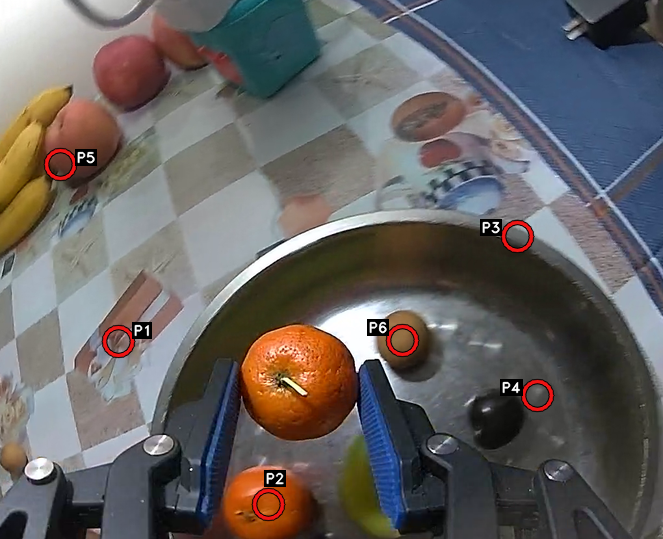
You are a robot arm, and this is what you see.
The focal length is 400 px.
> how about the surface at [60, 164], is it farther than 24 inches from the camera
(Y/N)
N
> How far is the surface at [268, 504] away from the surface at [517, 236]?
6.3 inches
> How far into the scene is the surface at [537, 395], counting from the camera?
6.5 inches
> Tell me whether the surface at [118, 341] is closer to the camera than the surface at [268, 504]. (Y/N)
N
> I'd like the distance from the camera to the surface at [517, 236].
6.5 inches
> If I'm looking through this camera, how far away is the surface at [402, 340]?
6.8 inches
